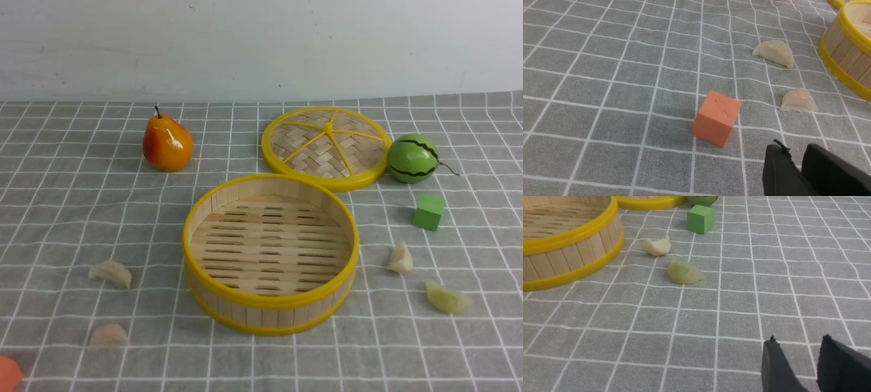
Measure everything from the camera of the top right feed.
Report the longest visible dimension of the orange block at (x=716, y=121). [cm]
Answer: Probably 4.8 cm.
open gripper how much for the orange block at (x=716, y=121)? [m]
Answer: Just about 0.034 m.
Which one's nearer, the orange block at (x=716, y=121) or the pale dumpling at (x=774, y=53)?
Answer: Should be the orange block.
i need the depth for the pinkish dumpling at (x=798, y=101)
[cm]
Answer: I'd estimate 31.0 cm.
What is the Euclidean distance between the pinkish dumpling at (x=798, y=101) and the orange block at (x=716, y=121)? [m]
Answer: Best guess: 0.142 m.
